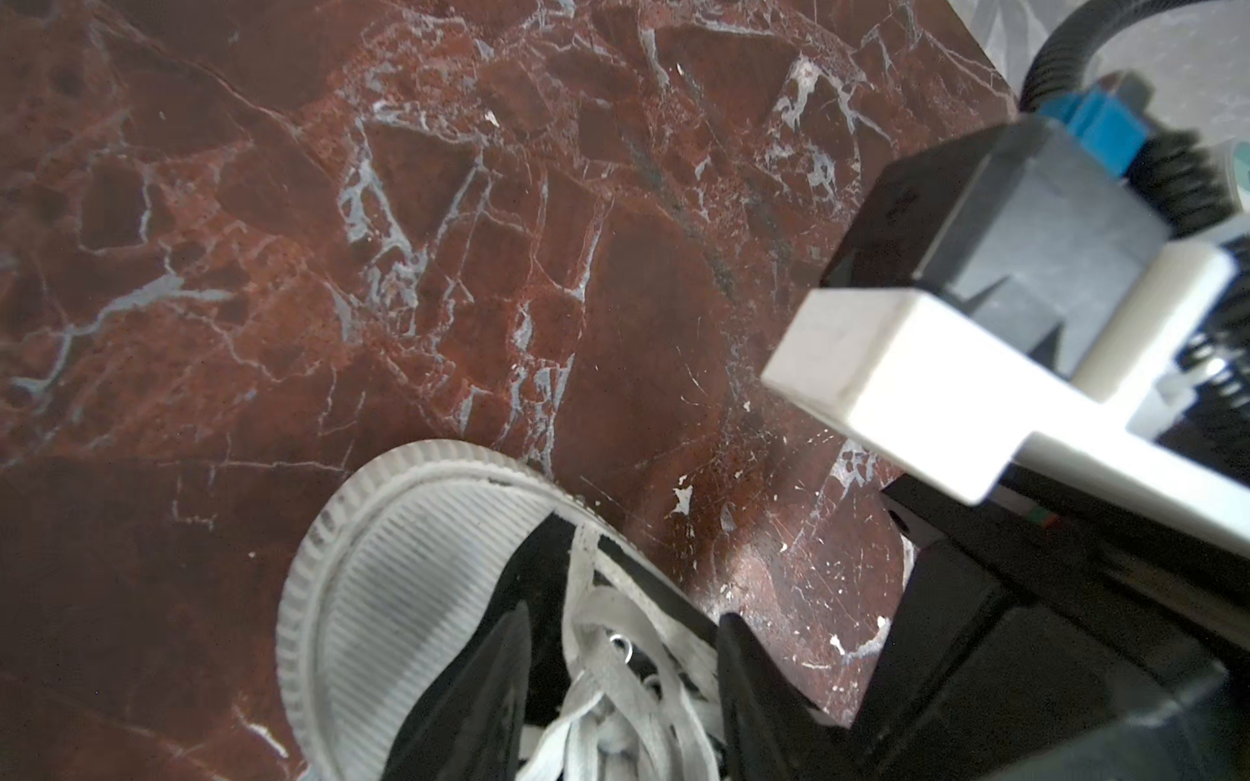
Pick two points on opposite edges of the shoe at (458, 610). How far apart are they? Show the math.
Actual span ≈ 11.1 cm
Edge pixels: (279, 610), (698, 610)
Span in the image = 698 − 279 = 419 px
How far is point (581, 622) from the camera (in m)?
0.118
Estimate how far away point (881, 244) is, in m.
0.072
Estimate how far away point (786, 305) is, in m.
0.222
